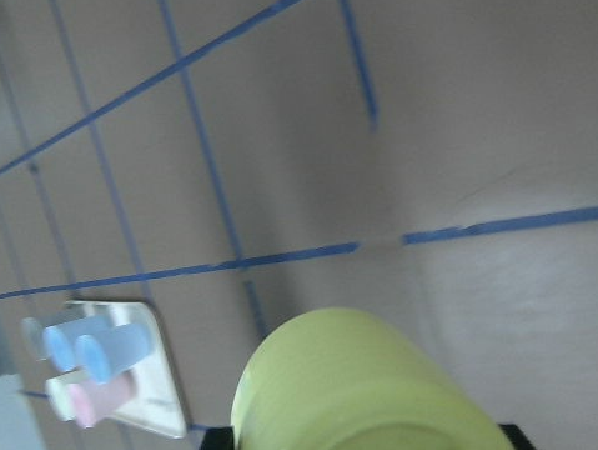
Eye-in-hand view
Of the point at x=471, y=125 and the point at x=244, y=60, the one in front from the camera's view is the point at x=471, y=125.
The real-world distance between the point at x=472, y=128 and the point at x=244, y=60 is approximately twenty-six centimetres.
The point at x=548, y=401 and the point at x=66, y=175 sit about seventy-eight centimetres from each other.
